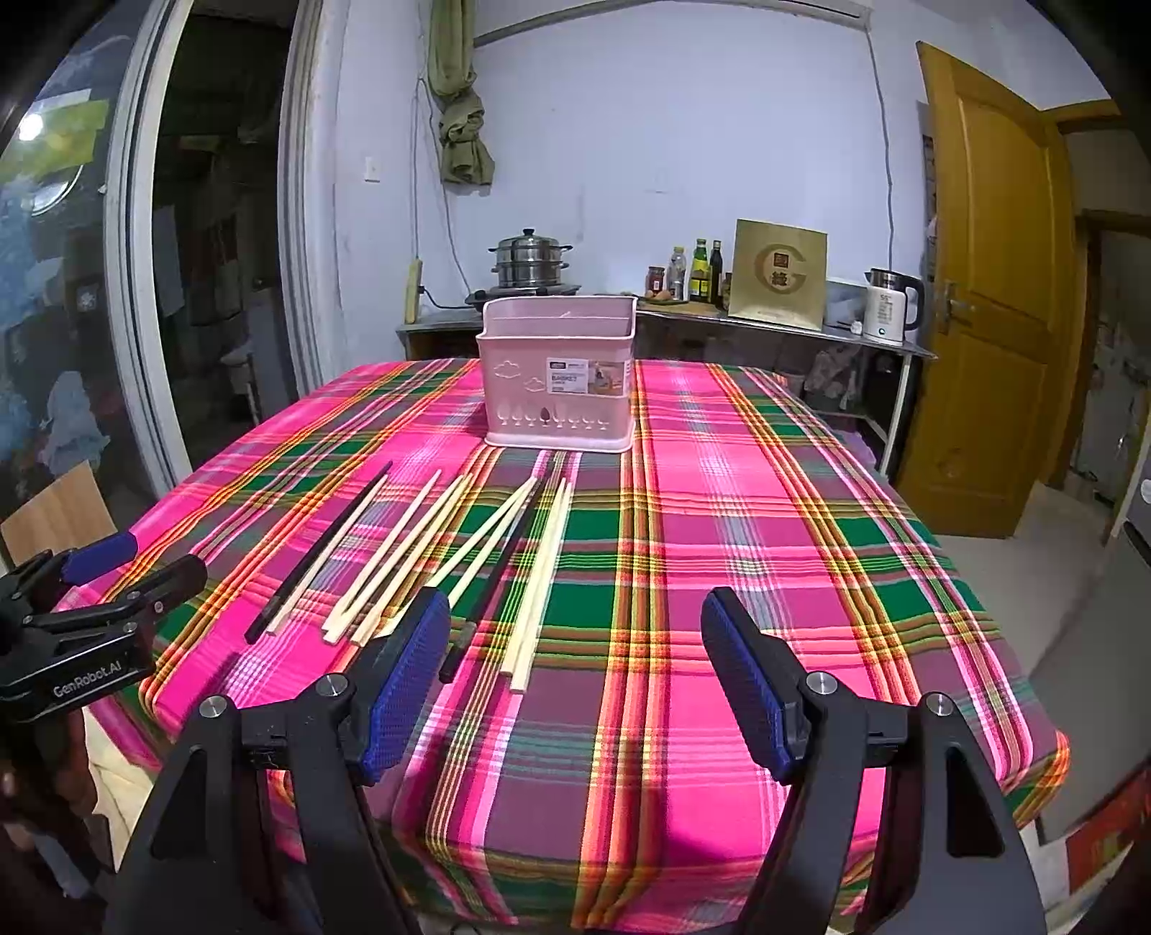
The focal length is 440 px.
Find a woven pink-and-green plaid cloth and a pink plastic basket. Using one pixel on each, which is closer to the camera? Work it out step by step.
Woven pink-and-green plaid cloth: pixel (605, 797), depth ≈ 14.3 cm
Pink plastic basket: pixel (553, 355), depth ≈ 38.5 cm
Comparison: 14.3 < 38.5
Closer: woven pink-and-green plaid cloth
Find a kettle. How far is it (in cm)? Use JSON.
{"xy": [885, 313], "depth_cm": 103.3}
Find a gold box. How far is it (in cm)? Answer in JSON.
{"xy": [781, 264], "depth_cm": 107.5}
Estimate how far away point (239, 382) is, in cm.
205.1
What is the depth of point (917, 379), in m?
1.141
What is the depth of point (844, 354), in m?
1.347
